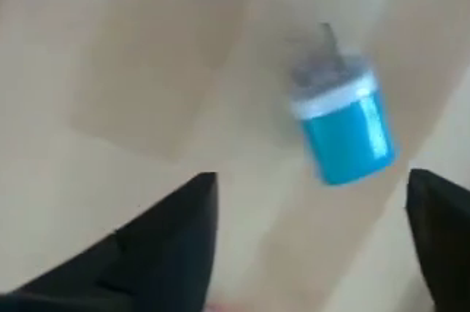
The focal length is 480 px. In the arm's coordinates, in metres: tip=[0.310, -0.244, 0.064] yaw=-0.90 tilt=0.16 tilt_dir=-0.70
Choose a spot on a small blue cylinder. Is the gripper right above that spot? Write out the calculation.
Small blue cylinder: pixel (342, 130)
Where the gripper would land: (271, 96)
Error right in the picture ~ 0.020 m
Error up in the picture ~ -0.004 m
Picture right, in the arm's axes = (cos(yaw), sin(yaw)) = (cos(-0.90), sin(-0.90)) = (0.622, -0.783)
Picture up, in the arm's axes = (-sin(yaw), cos(yaw)) = (0.783, 0.622)
Move = error right * picture right + error up * picture up = 0.020 * (0.622, -0.783) + (-0.004) * (0.783, 0.622) = (0.009, -0.018) m
Target = tip + move = (0.310, -0.244) + (0.009, -0.018) = (0.319, -0.262) m
Length of the move = sqrt(0.009**2 + (-0.018)**2) = 0.02012 m
Lined up (within 0.02 m)? 0.02012 >= 0.02, so no
